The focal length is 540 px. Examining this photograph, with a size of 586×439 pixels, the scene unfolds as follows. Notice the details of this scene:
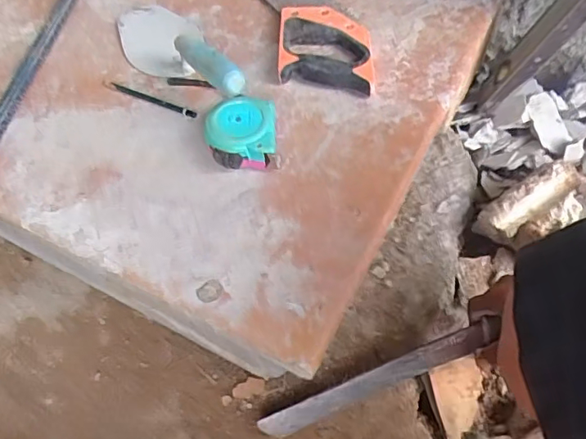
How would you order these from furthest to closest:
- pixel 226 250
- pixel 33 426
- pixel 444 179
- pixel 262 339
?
1. pixel 444 179
2. pixel 33 426
3. pixel 226 250
4. pixel 262 339

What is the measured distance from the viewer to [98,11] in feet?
2.37

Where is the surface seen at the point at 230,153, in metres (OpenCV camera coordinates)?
(-0.065, -0.068, 0.559)

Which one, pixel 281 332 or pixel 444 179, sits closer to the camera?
pixel 281 332

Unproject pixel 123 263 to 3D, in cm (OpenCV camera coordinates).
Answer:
(-16.4, 4.2, 52.3)

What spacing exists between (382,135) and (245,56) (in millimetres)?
214

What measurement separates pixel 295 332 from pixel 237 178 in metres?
0.18

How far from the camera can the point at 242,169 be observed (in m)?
0.57

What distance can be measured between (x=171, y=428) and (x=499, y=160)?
0.54 m

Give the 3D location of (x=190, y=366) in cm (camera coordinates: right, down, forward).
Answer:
(-11.6, 16.5, 60.9)

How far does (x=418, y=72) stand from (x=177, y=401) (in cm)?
47.1

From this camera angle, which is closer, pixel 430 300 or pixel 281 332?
pixel 281 332

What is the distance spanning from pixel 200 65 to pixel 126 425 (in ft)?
1.28

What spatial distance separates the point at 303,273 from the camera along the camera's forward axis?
1.674 ft

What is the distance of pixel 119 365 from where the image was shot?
2.011 feet

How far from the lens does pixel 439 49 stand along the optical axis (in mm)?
671

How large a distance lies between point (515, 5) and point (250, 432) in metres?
0.70

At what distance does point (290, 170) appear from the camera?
58.6 centimetres

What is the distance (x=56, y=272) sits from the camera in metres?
0.68

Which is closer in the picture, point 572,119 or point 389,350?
point 389,350

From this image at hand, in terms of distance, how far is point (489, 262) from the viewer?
67.9 centimetres

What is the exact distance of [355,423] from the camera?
0.57 meters

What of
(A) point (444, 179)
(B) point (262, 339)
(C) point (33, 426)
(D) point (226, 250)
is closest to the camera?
(B) point (262, 339)
